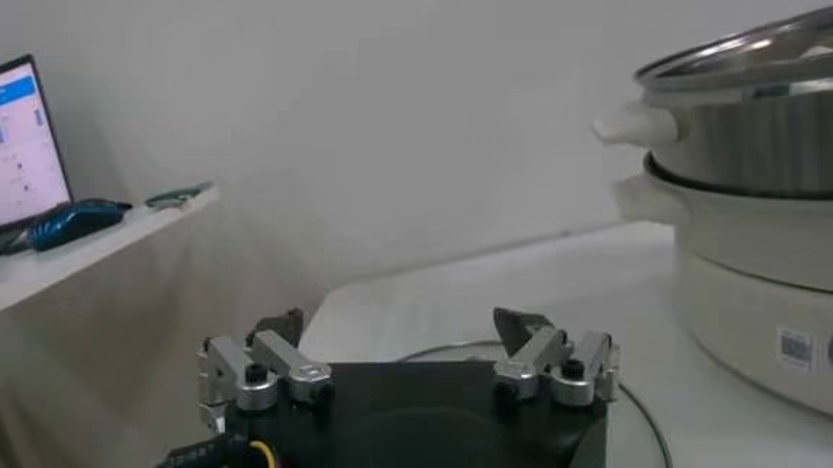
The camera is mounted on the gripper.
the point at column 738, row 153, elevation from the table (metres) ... 0.170
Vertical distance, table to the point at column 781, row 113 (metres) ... 0.193
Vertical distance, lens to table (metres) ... 0.266
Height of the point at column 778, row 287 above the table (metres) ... 0.083
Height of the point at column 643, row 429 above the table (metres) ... 0.000
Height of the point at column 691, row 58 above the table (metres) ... 0.214
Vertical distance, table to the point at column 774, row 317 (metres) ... 0.064
